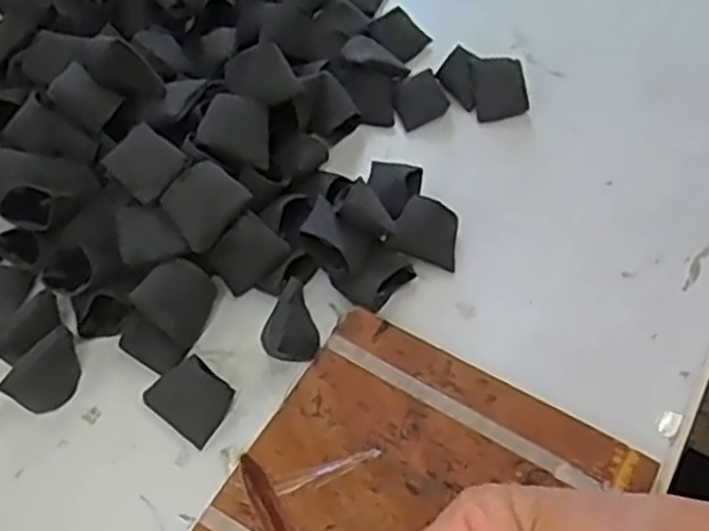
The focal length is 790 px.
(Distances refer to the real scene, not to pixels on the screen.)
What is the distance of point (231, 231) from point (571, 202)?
211 mm

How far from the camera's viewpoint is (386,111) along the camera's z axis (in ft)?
1.74

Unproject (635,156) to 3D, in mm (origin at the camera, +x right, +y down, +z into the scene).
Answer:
(185, -72, 515)

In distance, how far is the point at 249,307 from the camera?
452 millimetres

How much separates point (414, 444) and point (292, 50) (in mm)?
291

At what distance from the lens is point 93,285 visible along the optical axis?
427mm

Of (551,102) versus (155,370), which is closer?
(155,370)

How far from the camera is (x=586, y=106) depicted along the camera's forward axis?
553 millimetres

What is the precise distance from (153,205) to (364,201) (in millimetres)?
116

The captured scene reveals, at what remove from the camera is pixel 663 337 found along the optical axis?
0.44 metres

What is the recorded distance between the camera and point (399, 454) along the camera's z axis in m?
0.39

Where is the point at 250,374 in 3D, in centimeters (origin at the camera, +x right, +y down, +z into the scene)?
(-5.6, 5.9, 43.3)

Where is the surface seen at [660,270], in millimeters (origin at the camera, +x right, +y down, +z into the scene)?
(181, 3, 462)

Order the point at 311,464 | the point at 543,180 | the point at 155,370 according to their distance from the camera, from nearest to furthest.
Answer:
the point at 311,464 → the point at 155,370 → the point at 543,180

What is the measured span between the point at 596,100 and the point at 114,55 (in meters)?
0.32

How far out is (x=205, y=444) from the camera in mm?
407

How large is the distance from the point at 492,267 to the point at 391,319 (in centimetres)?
7.0

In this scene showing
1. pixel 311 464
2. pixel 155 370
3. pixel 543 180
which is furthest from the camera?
pixel 543 180

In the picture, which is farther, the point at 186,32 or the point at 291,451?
the point at 186,32

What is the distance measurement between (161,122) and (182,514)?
21.4 cm

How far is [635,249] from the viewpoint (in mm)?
469

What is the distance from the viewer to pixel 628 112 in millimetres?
548

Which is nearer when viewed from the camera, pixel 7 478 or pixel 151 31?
pixel 7 478
